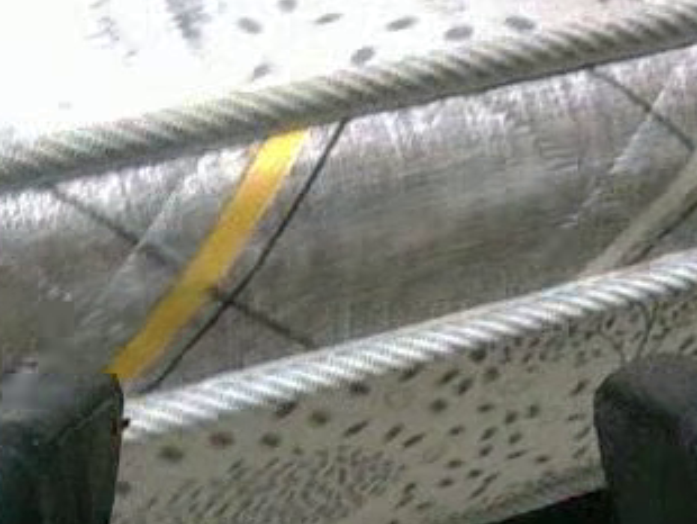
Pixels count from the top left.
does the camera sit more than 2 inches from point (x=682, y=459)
Yes
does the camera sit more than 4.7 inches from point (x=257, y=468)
Yes
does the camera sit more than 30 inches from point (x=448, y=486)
No
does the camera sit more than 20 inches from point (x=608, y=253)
No
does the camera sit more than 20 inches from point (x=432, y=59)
No
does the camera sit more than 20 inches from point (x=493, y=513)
No
